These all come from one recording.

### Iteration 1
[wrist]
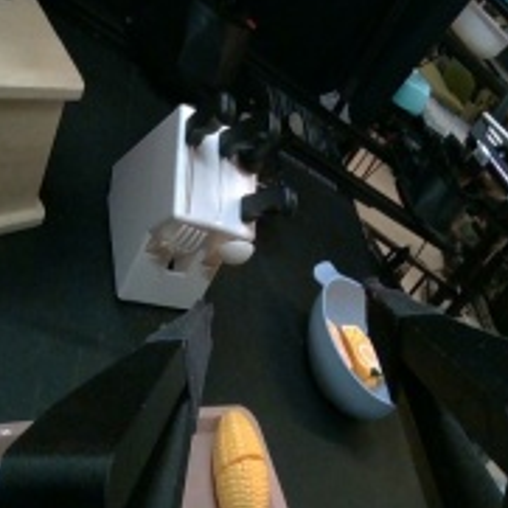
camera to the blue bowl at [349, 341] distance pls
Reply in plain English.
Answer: Looks like 0.45 m.

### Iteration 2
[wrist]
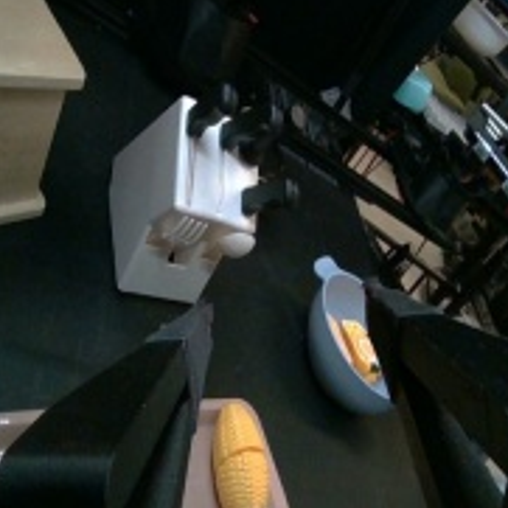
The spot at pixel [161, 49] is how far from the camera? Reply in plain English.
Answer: 0.53 m from the camera.
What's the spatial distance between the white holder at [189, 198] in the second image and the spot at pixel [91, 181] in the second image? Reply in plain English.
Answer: ~0.14 m
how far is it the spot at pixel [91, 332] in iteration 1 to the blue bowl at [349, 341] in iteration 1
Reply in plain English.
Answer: It's about 0.25 m.
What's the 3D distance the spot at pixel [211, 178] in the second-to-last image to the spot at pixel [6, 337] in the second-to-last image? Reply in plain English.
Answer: Straight line: 0.15 m.
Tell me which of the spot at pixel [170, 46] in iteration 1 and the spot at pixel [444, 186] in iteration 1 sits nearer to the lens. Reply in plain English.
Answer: That would be the spot at pixel [170, 46] in iteration 1.
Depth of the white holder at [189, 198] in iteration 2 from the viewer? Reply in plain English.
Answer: The camera is 0.29 m from the white holder at [189, 198] in iteration 2.
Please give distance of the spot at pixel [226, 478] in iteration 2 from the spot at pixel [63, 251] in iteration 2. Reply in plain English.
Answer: ~0.18 m
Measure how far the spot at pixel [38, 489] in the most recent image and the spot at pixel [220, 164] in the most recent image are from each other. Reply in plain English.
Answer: It's about 0.25 m.
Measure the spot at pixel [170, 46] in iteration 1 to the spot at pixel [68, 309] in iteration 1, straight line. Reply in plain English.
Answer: Roughly 0.31 m.
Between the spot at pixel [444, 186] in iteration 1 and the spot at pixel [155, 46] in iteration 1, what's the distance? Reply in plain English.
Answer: Roughly 0.57 m in a straight line.
